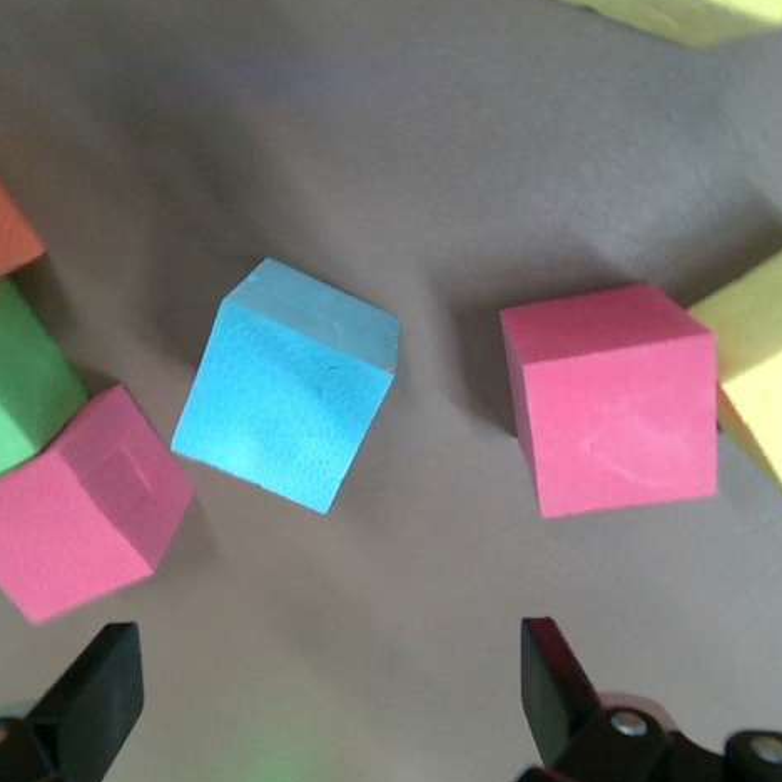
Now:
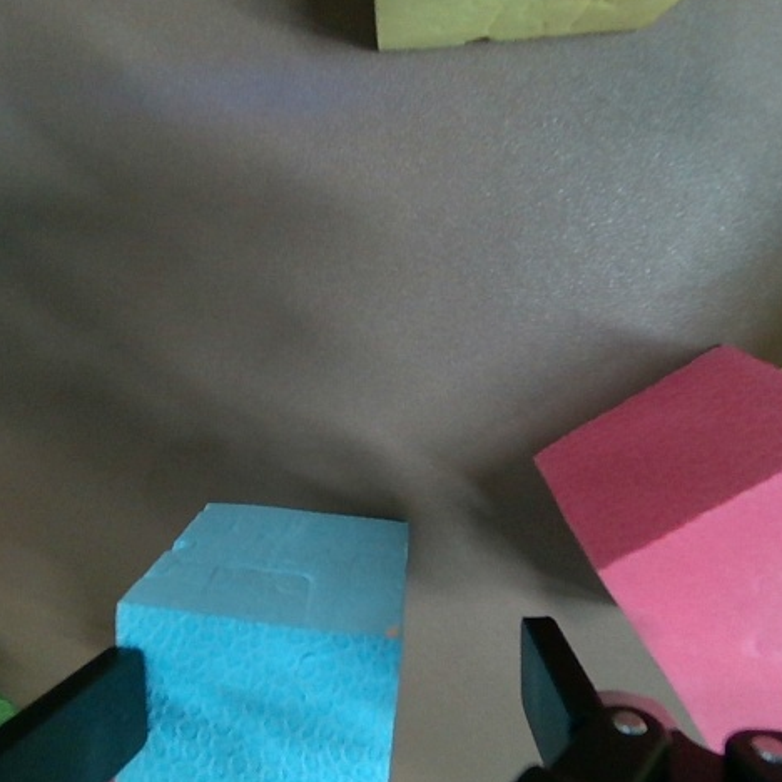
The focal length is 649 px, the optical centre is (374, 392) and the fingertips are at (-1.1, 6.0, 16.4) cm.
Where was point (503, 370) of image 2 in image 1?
[505, 243]
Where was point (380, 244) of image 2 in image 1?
[462, 122]
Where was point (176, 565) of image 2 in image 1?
[252, 290]
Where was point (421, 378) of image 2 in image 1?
[449, 227]
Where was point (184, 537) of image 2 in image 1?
[255, 274]
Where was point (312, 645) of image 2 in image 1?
[338, 362]
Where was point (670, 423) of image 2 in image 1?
[596, 311]
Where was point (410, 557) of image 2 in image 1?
[399, 342]
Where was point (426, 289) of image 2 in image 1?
[479, 166]
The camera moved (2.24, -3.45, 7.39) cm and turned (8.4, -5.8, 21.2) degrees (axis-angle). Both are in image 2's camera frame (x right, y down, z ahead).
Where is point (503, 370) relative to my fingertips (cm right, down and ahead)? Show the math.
In image 1: (505, 243)
Lens distortion: small
With the camera's turn undone = (505, 243) rotated by (-8.4, 5.8, -21.2) degrees = (523, 288)
Parallax in y = 288 − 370 = -82 px
Pixels from centre = 288 − 392 = -104 px
Depth = (focal length × move down − pixels from centre × move ahead) ÷ parallax = (649 × (-3.45) − (-104) × 7.39) ÷ (-82) = (-2239.05 − (-768.56)) ÷ (-82) = -1470.49 ÷ (-82) = 17.9 cm
Right of the camera = (x − centre x) × depth ÷ focal length = (503 − 374) × 17.9 ÷ 649 = 3.6 cm
Down from the camera = (y − centre y) × depth ÷ focal length = (370 − 392) × 17.9 ÷ 649 = -0.6 cm
Offset = (right, down, depth) − fingertips = (3.6, -0.6, 17.9) − (-1.1, 6.0, 16.4) = (4.7, -6.6, 1.5) cm
Between the fingers? no
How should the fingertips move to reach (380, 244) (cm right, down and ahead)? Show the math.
In image 1: (462, 122)
Lens distortion: small
With the camera's turn undone = (462, 122) rotated by (-8.4, 5.8, -21.2) degrees = (439, 199)
Parallax in x = 439 − 380 = 59 px
Pixels from centre = 439 − 374 = 65 px
Depth = (focal length × move right − pixels from centre × move ahead) ÷ parallax = (649 × 2.24 − 65 × 7.39) ÷ 59 = (1453.76 − 480.35) ÷ 59 = 973.41 ÷ 59 = 16.5 cm
Right of the camera = (x − centre x) × depth ÷ focal length = (380 − 374) × 16.5 ÷ 649 = 0.2 cm
Down from the camera = (y − centre y) × depth ÷ focal length = (244 − 392) × 16.5 ÷ 649 = -3.8 cm
Offset = (right, down, depth) − fingertips = (0.2, -3.8, 16.5) − (-1.1, 6.0, 16.4) = (1.3, -9.8, 0.1) cm
Between the fingers? no
